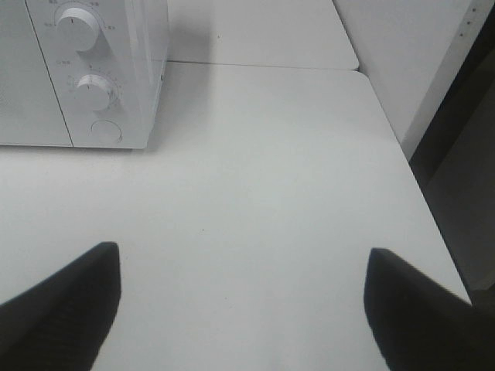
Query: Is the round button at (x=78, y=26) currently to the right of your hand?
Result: no
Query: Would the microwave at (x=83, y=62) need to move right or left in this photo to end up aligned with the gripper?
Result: right
